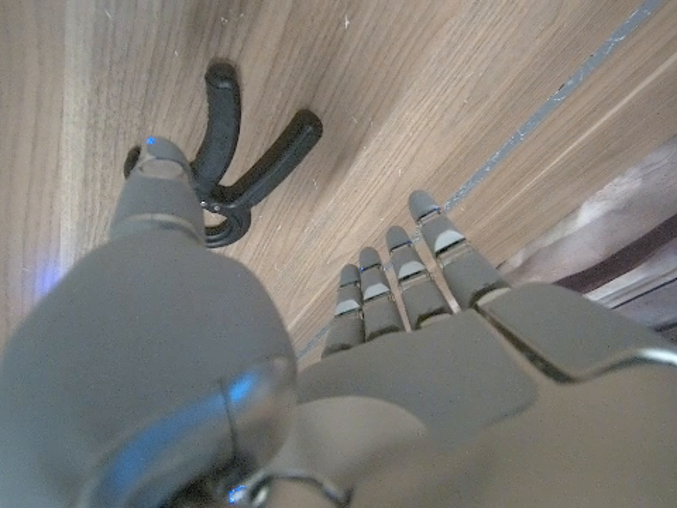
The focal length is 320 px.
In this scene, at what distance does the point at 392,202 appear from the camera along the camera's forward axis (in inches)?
13.81

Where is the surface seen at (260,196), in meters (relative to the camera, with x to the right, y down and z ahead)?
(-0.064, -0.043, 0.266)

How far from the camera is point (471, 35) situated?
0.747 ft

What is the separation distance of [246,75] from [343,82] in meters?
0.07

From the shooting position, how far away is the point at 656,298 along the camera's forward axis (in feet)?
1.35

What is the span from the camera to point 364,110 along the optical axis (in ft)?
0.83

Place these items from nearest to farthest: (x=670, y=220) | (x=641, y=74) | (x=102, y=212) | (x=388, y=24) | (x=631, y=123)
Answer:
(x=388, y=24)
(x=102, y=212)
(x=641, y=74)
(x=631, y=123)
(x=670, y=220)

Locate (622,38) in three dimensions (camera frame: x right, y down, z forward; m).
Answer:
(0.247, -0.171, 0.263)

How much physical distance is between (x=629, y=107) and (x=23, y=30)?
0.51 metres

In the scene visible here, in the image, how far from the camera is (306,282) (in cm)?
43.7

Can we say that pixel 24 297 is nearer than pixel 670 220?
Yes

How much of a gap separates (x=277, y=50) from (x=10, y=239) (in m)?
0.25

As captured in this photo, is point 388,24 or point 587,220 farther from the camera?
point 587,220

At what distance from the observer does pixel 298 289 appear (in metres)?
0.45

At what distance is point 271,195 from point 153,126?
0.336 feet

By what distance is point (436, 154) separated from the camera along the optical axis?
31.2 centimetres

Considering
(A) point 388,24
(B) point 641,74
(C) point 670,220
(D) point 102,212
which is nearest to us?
(A) point 388,24

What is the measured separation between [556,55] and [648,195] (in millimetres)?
326

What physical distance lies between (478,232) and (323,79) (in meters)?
0.33

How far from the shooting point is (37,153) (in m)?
0.22

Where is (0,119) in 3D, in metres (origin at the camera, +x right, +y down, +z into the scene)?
(-0.194, -0.071, 0.196)

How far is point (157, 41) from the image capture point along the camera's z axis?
185 mm
